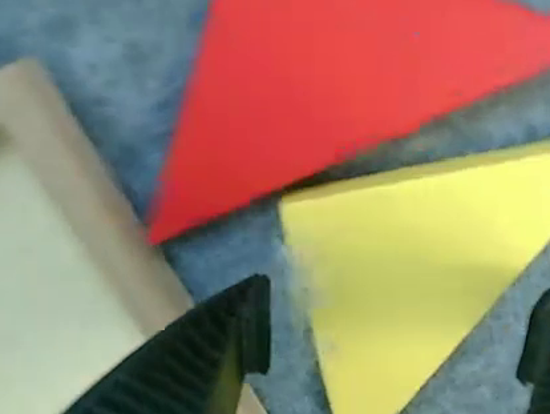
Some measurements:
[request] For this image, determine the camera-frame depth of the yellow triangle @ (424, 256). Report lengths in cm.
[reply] Approx. 12.0 cm
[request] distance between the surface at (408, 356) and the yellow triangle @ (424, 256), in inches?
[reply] Approx. 0.9 in
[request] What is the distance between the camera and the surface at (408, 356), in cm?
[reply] Approx. 12.9 cm
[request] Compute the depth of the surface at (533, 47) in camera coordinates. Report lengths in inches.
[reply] Approx. 4.1 in
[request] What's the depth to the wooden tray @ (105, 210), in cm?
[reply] Approx. 12.7 cm
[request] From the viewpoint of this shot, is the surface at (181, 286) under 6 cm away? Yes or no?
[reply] No
